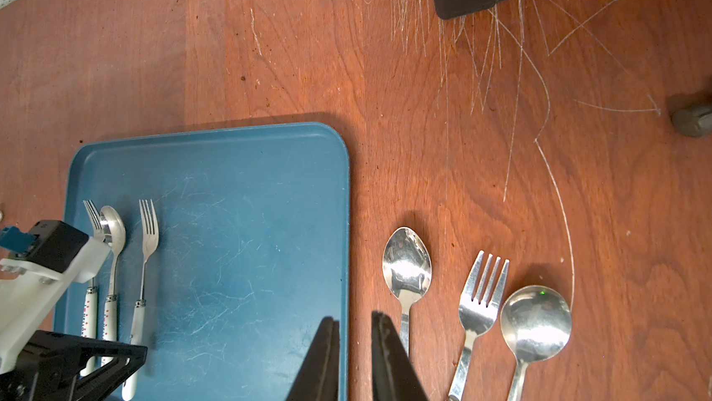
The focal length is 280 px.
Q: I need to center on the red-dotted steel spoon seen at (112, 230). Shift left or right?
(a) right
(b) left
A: b
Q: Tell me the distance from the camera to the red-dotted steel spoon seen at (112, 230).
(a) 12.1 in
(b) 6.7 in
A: a
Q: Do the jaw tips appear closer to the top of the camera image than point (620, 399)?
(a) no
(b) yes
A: b
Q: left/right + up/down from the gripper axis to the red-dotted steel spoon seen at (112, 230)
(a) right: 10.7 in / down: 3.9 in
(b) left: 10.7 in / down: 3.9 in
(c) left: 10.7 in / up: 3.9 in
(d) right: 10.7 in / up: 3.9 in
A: b
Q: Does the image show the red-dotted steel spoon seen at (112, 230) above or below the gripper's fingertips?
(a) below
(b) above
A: b
